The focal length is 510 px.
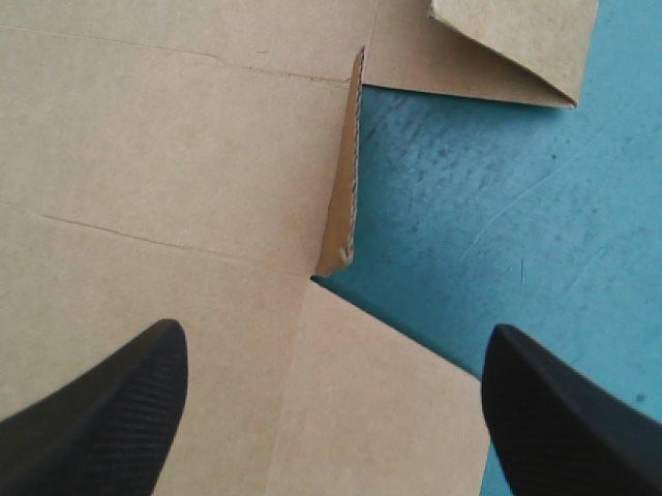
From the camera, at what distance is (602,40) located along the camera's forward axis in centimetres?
24.4

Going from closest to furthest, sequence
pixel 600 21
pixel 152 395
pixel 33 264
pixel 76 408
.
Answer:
pixel 76 408 < pixel 152 395 < pixel 600 21 < pixel 33 264

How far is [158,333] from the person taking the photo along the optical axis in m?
0.109

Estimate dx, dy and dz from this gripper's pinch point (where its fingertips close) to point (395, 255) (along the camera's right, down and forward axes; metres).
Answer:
(0.032, -0.016, 0.132)

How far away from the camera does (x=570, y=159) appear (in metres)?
0.244

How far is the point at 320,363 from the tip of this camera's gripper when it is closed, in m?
0.139

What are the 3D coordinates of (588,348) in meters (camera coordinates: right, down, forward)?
(0.120, 0.058, 0.240)

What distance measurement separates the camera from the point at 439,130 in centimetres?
25.4

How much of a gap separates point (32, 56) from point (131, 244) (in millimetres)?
119

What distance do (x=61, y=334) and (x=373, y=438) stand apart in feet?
0.569

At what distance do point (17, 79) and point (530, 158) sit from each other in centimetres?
27.6

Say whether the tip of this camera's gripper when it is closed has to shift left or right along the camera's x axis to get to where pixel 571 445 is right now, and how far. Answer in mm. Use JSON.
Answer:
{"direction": "right", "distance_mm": 37}

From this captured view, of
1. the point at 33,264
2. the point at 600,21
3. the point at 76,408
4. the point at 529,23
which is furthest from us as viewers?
the point at 33,264

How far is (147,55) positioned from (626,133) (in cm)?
24.3

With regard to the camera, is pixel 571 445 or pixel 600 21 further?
pixel 600 21

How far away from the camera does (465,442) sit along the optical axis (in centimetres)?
24.5

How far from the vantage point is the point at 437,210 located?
0.252 meters

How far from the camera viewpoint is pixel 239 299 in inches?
10.39

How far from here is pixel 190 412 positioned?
0.869 feet

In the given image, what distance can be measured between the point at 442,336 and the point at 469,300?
22 mm

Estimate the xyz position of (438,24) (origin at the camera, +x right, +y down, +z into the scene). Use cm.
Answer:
(5.4, -9.9, 25.5)

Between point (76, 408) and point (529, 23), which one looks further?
point (529, 23)

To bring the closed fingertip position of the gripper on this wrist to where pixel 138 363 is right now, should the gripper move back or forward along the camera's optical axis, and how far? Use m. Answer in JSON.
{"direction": "back", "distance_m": 0.027}

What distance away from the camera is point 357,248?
0.258 meters

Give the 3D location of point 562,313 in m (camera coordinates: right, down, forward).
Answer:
(0.109, 0.042, 0.242)

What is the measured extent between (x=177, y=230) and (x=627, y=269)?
22.1 centimetres

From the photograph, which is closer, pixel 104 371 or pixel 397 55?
pixel 104 371
